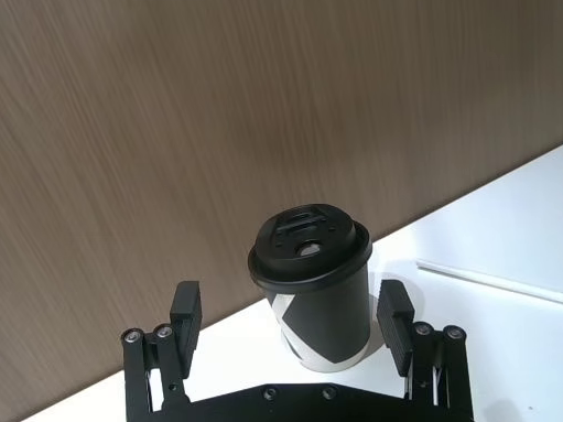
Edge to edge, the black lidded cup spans 78 millimetres.
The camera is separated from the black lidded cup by 287 millimetres.
